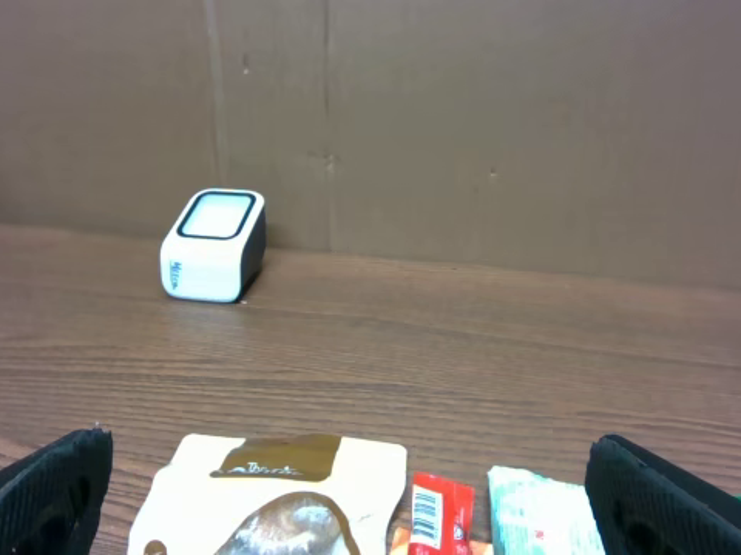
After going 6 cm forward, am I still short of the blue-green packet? Yes.
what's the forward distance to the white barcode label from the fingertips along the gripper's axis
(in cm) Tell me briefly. 11.4 cm or so.
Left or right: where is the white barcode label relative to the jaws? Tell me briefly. Easy: right.
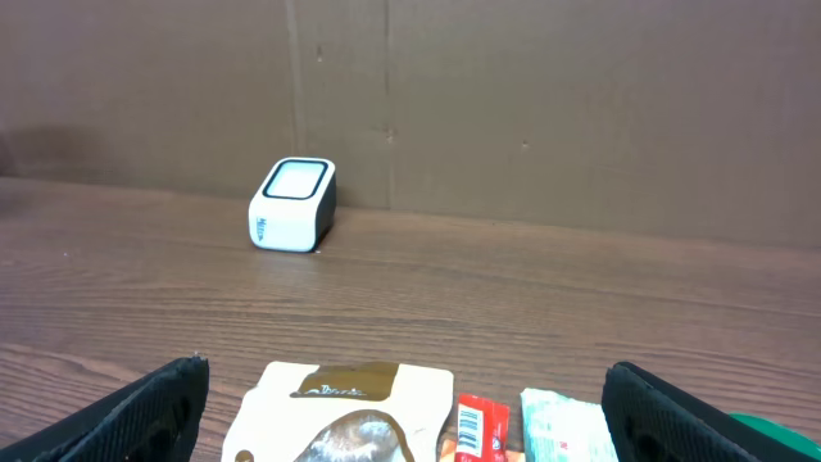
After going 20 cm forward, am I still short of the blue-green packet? No.
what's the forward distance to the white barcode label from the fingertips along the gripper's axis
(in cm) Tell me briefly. 11.4 cm or so.
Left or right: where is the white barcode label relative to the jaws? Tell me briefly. Easy: right.
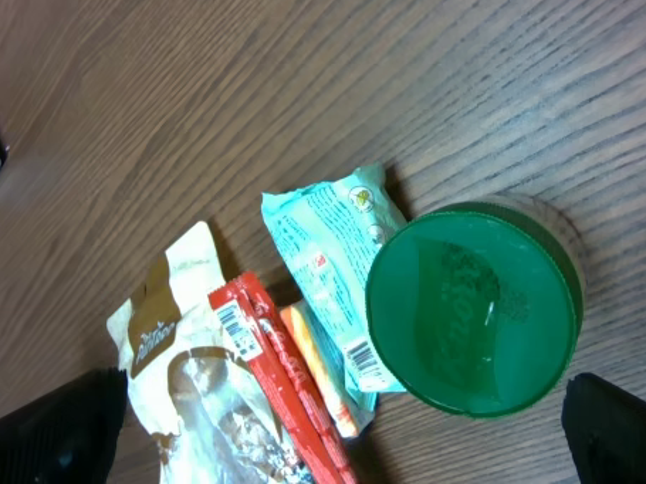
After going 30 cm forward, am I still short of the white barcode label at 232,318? No.
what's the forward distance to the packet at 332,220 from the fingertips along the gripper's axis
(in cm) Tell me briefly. 13.3 cm or so.
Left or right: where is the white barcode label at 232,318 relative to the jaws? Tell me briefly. Easy: left.
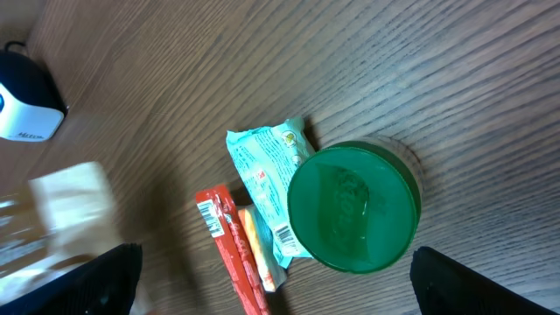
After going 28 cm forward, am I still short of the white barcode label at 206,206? No.
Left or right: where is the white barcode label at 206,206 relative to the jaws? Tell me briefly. Easy: left.
